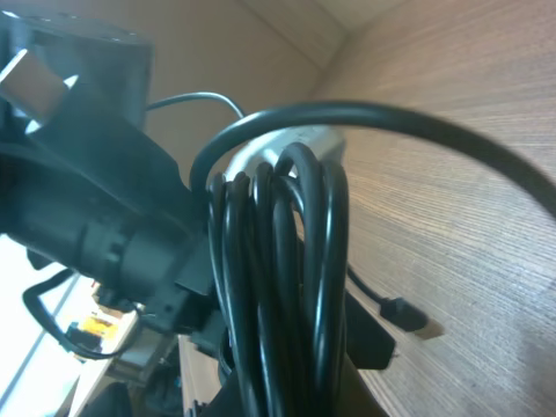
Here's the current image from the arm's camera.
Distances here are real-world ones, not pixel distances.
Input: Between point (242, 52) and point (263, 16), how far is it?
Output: approximately 0.093 meters
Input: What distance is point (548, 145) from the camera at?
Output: approximately 0.276 meters
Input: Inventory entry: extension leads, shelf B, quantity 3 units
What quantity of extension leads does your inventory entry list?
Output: 3 units
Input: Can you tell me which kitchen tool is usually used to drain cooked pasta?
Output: A colander
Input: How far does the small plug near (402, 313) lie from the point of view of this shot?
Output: approximately 0.297 meters
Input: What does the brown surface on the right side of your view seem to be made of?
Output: Wood, or a wood-look material
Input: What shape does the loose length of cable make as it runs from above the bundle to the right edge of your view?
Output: A curved arch
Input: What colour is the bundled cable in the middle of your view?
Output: The bundled cable is black.
